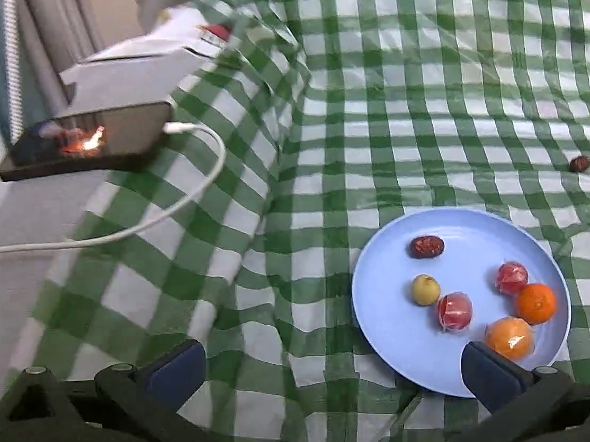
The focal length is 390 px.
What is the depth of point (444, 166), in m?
0.46
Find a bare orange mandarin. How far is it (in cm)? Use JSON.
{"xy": [536, 303], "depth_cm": 30.2}
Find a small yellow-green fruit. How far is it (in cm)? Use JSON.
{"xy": [425, 288], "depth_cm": 32.8}
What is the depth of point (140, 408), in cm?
7.2
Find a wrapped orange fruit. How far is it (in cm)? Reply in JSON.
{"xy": [508, 339], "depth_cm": 27.9}
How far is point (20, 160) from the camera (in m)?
0.24
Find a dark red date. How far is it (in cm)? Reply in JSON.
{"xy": [426, 246], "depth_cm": 36.2}
